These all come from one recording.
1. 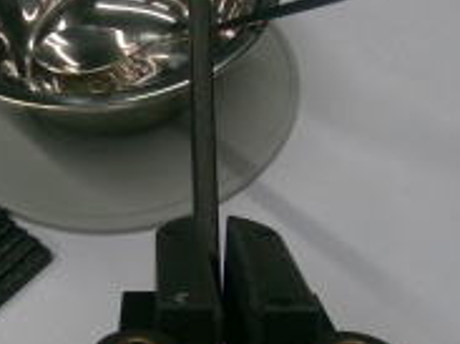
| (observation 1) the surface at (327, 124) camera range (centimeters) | 24.3 |
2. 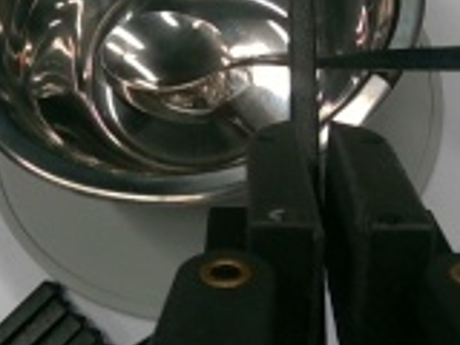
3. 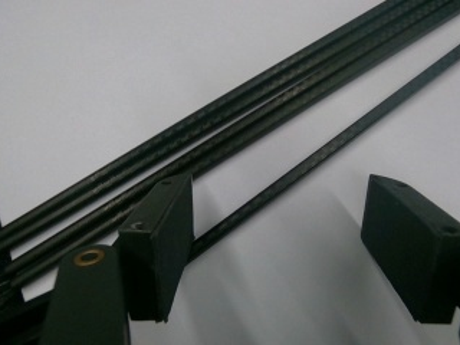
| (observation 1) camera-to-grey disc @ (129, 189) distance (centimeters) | 21.3 |
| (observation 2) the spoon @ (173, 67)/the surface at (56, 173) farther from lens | spoon @ (173, 67) |
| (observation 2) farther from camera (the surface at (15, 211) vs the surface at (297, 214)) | surface at (15, 211) |
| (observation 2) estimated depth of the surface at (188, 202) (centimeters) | 15.1 |
